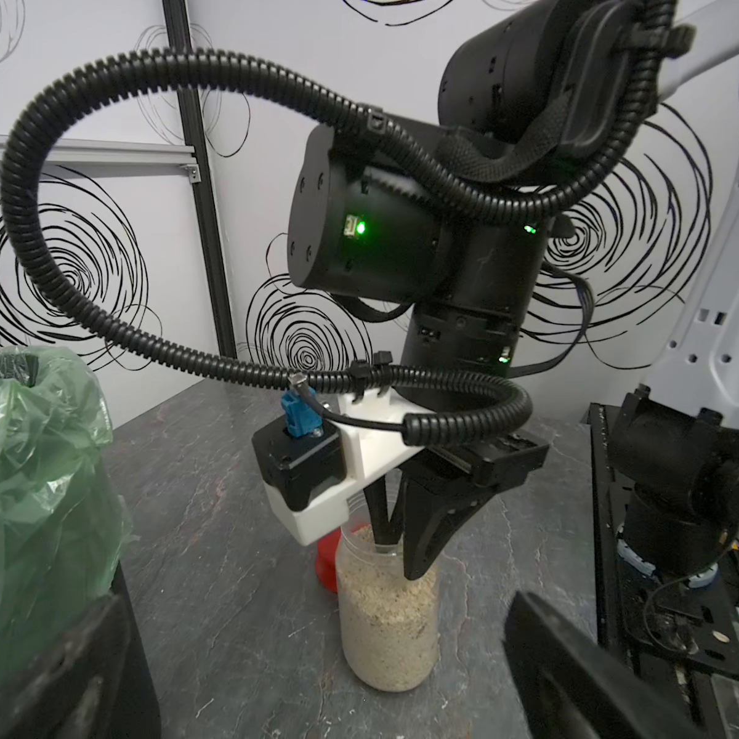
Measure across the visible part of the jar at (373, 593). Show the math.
True span ≈ 6.8 cm
Edges: (338, 593), (437, 594)
Span in the image = √((437 − 338)² + (594 − 593)²) = 99 px
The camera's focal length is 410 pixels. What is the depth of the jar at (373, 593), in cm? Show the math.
Distance = focal length × true span ÷ span in the image = 410 × 6.8 ÷ 99 = 28.2 cm
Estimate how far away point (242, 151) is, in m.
0.801
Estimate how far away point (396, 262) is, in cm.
17.9
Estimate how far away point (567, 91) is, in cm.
16.5
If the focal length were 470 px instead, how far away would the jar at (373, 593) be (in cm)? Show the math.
Distance = focal length × true span ÷ span in the image = 470 × 6.8 ÷ 99 = 32.3 cm
